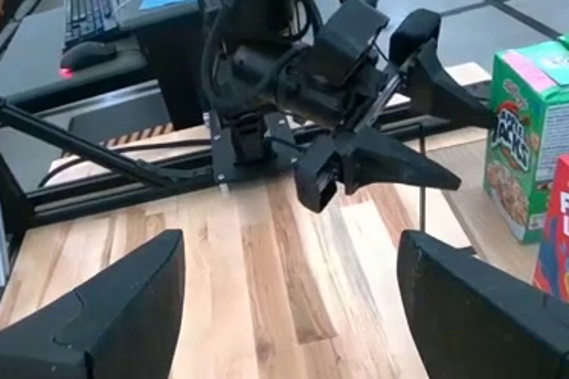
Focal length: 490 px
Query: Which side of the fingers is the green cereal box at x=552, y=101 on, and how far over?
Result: 167 mm right or so.
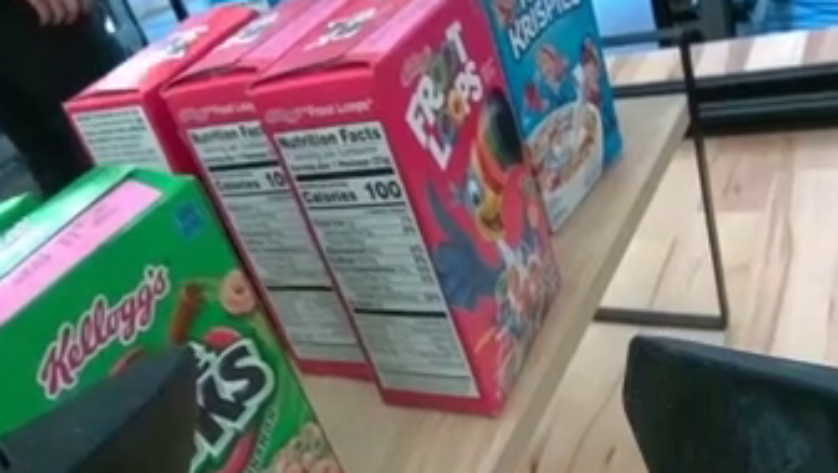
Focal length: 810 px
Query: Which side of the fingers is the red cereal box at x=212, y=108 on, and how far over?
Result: 49 mm left or so.
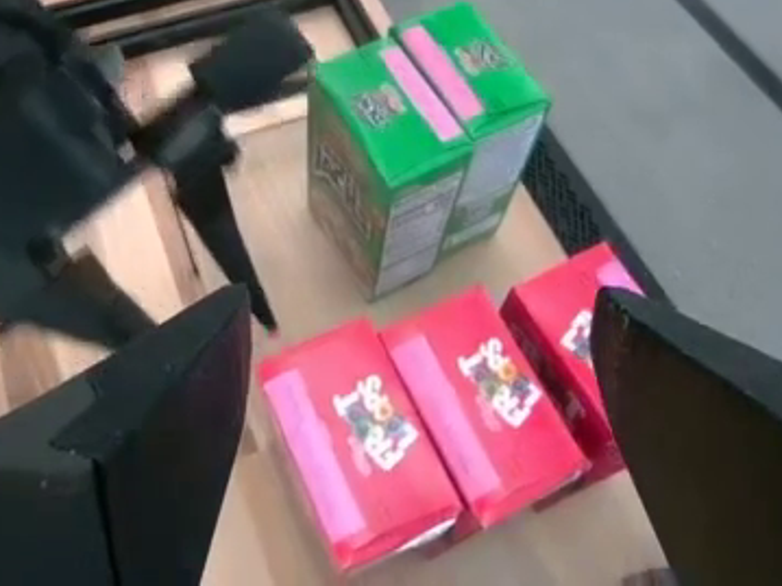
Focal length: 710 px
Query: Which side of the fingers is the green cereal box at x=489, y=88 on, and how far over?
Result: 44 mm right or so.
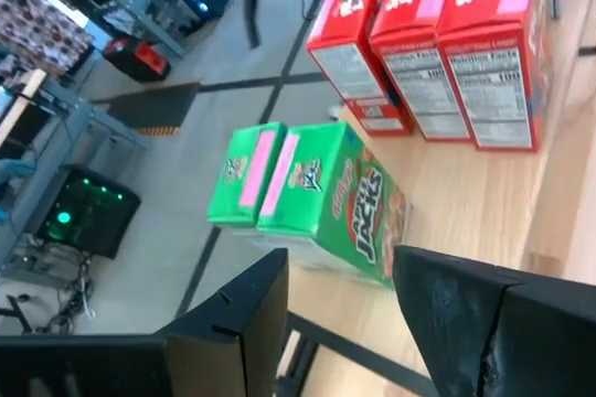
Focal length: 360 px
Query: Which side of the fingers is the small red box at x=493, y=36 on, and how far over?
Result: 84 mm right or so.
